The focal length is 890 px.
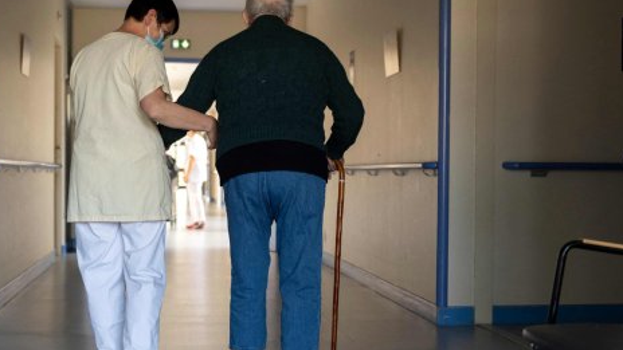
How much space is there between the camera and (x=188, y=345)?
4.35 meters

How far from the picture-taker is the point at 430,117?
211 inches

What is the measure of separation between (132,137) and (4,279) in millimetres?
2936

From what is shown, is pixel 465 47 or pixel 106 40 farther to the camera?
pixel 465 47

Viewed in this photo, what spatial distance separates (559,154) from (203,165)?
9352mm

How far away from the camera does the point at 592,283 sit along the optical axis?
5.17 m

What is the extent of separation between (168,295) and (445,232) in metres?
2.10

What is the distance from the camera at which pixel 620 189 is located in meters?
5.23

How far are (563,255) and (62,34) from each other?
8.22 m

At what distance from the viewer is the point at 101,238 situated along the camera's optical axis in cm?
334

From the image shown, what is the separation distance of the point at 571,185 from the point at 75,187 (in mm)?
3032

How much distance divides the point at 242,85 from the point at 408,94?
290 centimetres

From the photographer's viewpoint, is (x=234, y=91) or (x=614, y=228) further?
(x=614, y=228)

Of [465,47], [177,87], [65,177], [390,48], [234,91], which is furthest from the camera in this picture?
[177,87]

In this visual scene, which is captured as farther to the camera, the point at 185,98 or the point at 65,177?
the point at 65,177

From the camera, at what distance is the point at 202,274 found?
741 cm

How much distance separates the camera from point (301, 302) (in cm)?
320

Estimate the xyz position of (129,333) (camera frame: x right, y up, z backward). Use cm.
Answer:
(-69, -60, -336)

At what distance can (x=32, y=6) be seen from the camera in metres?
7.28

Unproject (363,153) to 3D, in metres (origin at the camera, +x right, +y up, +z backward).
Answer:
(0.44, 0.18, -7.62)

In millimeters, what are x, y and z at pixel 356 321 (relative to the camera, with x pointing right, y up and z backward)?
(260, -848, -5140)

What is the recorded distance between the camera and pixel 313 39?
3.28 metres

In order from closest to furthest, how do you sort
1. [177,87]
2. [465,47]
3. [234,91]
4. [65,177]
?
1. [234,91]
2. [465,47]
3. [65,177]
4. [177,87]
